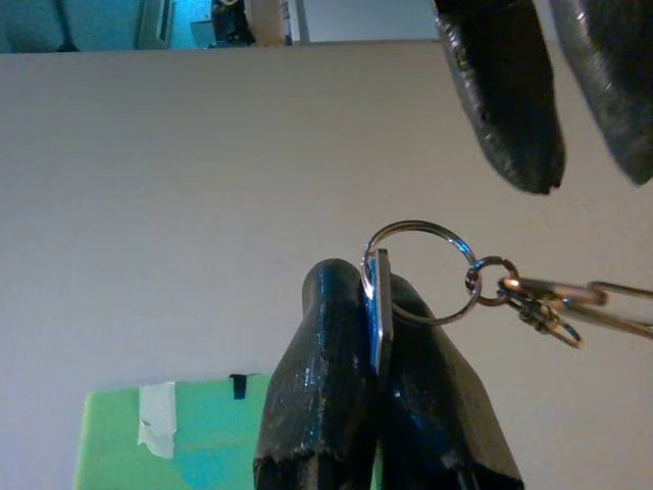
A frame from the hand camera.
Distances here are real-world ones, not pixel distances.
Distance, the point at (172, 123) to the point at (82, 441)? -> Roughly 55.4 centimetres in a straight line.
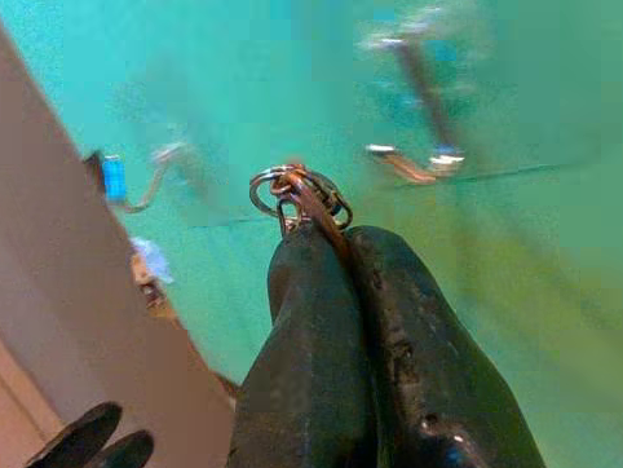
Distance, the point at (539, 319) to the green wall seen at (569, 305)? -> Roughly 0.8 centimetres in a straight line.
